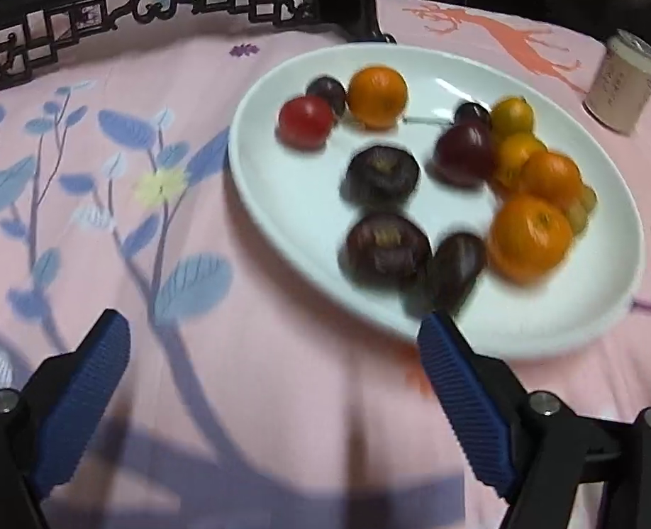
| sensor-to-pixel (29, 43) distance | 9.7in. |
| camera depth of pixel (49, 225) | 7.8in. |
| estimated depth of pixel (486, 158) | 9.3in. |
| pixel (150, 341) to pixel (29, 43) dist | 10.3in. |
